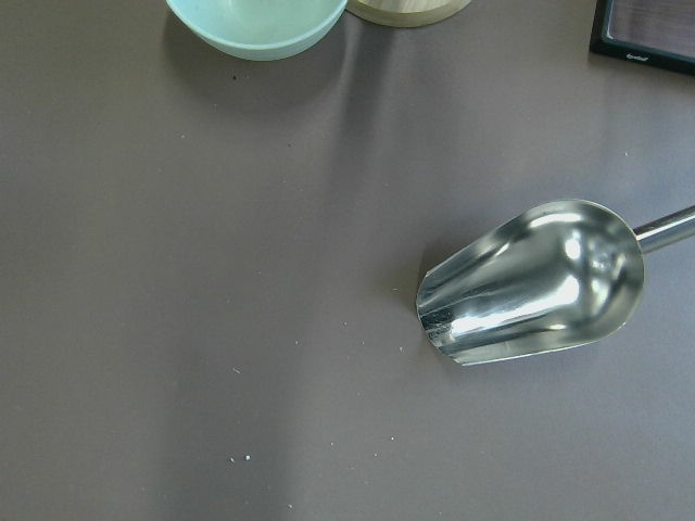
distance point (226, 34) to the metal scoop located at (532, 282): 28 centimeters
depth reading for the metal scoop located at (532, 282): 34 centimeters
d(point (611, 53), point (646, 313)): 20 centimeters
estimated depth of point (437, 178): 37 centimeters
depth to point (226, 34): 36 centimeters
